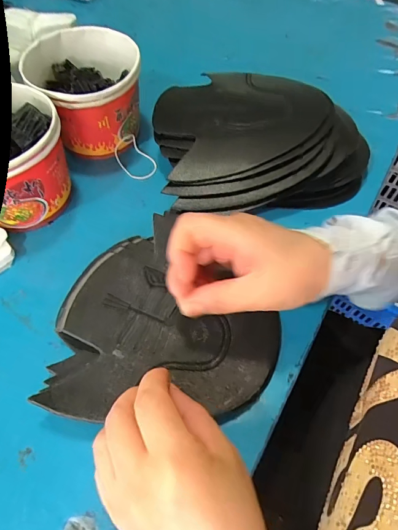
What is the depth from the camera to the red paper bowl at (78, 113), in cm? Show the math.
Edge pixels: (82, 25), (83, 157)
Real span across the view ≈ 14.8 cm
Span in pixels = √((83 − 82)² + (157 − 25)²) = 132 px
Focal length ≈ 360 px
Distance from the camera = focal length × real span / span in pixels = 360 × 14.8 / 132 = 40.4 cm
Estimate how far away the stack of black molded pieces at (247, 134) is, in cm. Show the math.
Edge pixels: (156, 142), (367, 142)
Real span across the view ≈ 24.0 cm
Span in pixels = 367 − 156 = 211 px
Distance from the camera = focal length × real span / span in pixels = 360 × 24.0 / 211 = 40.9 cm
